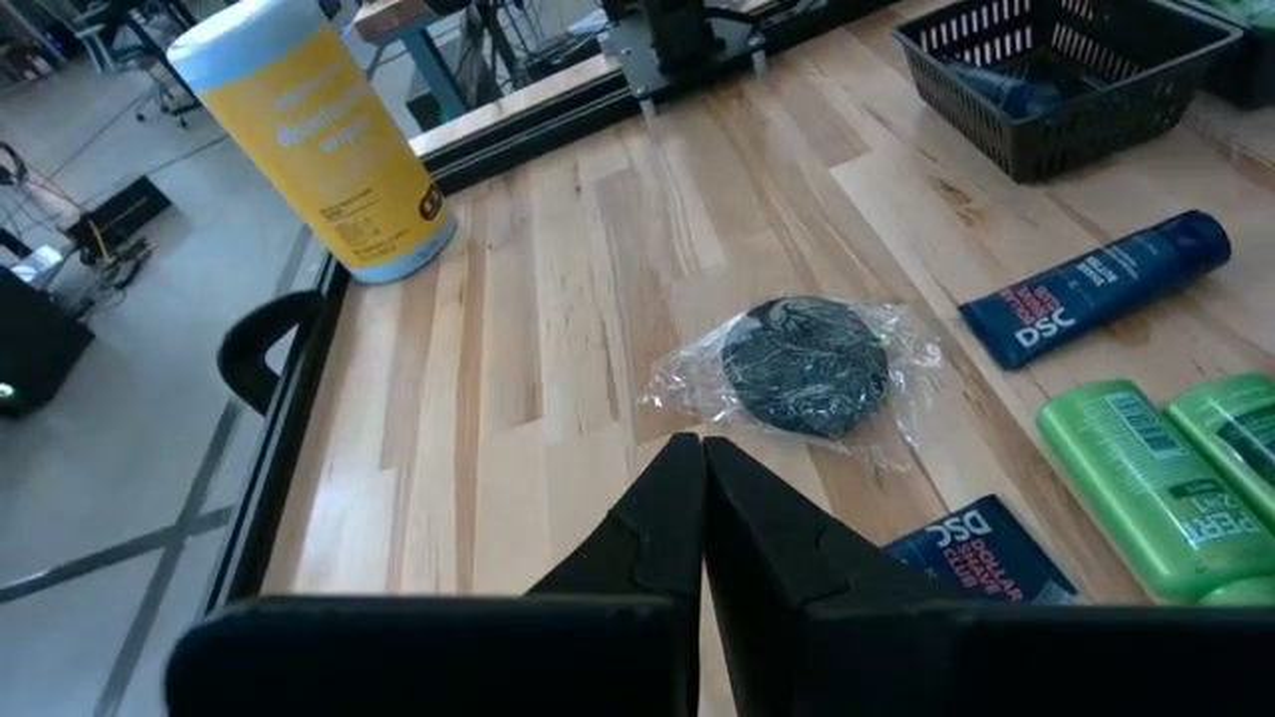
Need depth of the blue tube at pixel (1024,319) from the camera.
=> I'd say 29.8 centimetres.
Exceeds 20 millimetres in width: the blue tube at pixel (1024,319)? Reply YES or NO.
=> YES
